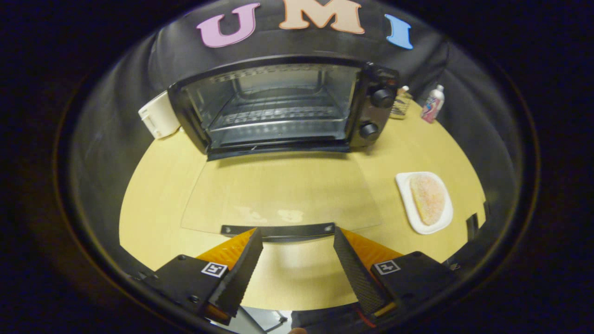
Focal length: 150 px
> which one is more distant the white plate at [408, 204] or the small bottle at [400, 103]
the small bottle
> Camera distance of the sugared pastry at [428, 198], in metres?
about 0.205 m
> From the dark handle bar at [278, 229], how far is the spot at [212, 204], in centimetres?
about 12.6 cm
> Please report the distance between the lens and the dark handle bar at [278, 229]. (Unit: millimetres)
about 193 mm
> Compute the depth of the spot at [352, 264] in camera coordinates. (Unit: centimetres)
about 8.6 cm
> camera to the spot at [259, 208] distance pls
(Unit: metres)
about 0.221 m
